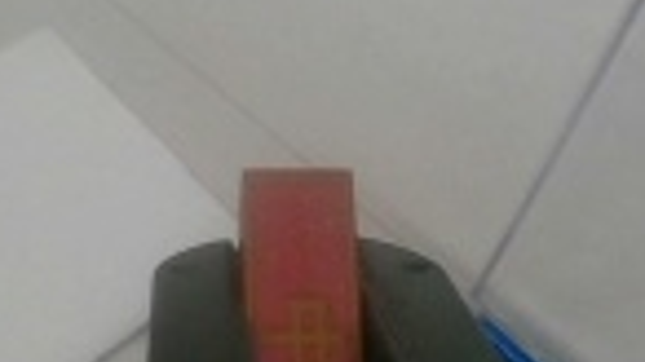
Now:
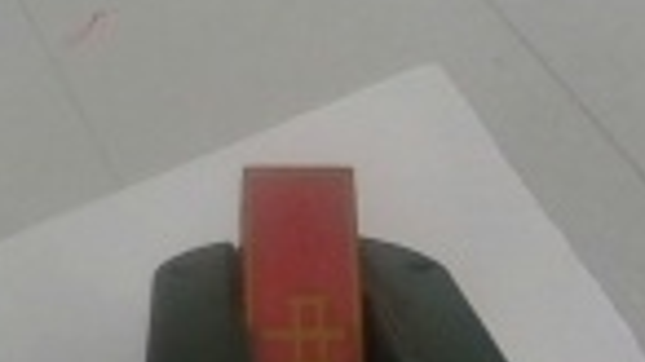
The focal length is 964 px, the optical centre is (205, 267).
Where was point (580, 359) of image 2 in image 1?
[155, 196]
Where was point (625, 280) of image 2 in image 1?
[185, 141]
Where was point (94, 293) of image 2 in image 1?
out of view
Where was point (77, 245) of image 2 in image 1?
out of view
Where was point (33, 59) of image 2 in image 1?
out of view
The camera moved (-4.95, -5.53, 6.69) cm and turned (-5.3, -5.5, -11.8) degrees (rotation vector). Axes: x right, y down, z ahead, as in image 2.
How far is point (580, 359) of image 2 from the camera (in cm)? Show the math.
Match in image 1: (155, 196)
Lens distortion: small
With the camera's turn undone = (155, 196) rotated by (5.3, 5.5, 11.8) degrees = (272, 107)
Shift in x = 272 − 580 = -308 px
Pixels from centre = 272 − 205 = 67 px
Depth = (focal length × move right − pixels from centre × move ahead) / shift = (964 × (-4.95) − 67 × 6.69) / (-308) = (-4771.8 − 448.23) / (-308) = -5220.03 / (-308) = 16.9 cm
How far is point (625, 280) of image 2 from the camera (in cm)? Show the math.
Match in image 1: (185, 141)
Lens distortion: small
With the camera's turn undone = (185, 141) rotated by (5.3, 5.5, 11.8) degrees = (314, 57)
Shift in x = 314 − 625 = -311 px
Pixels from centre = 314 − 205 = 109 px
Depth = (focal length × move right − pixels from centre × move ahead) / shift = (964 × (-4.95) − 109 × 6.69) / (-311) = (-4771.8 − 729.21) / (-311) = -5501.01 / (-311) = 17.7 cm
